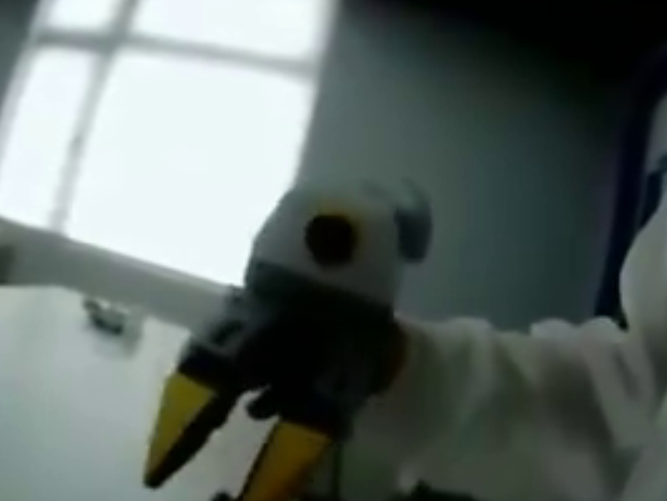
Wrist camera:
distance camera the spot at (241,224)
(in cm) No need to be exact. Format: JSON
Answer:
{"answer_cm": 250}
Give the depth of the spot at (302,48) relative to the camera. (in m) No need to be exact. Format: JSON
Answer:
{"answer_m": 2.52}
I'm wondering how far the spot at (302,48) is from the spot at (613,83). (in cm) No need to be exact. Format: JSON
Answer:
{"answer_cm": 165}
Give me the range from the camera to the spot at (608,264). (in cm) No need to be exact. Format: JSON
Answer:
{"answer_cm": 233}
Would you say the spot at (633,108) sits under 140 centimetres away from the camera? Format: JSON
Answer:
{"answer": false}
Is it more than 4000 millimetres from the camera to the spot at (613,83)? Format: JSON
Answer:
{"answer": false}
